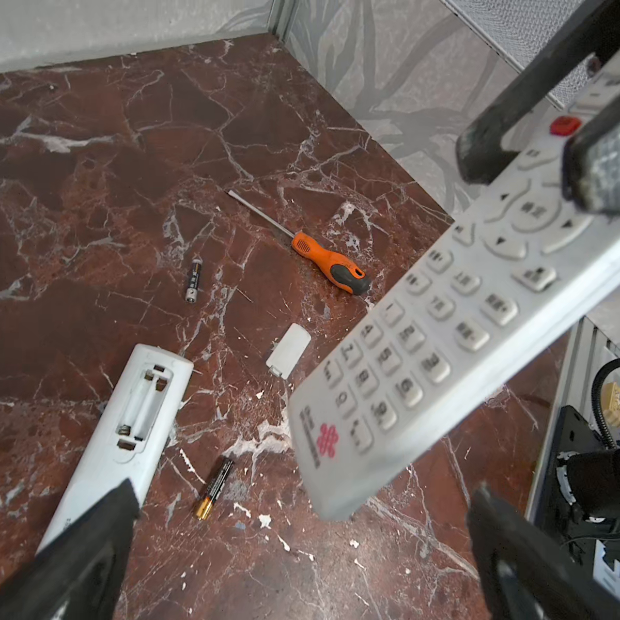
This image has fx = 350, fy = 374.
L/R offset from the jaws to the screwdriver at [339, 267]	right: 4.8 cm
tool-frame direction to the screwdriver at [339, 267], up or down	down
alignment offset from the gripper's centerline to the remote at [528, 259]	right: 6.6 cm, up: 5.5 cm
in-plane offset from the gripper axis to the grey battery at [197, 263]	left: 9.8 cm, down: 3.0 cm
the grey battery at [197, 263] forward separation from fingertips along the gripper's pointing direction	26.8 cm
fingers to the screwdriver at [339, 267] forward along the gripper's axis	31.2 cm
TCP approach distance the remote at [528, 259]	3.2 cm
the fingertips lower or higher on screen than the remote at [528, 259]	lower
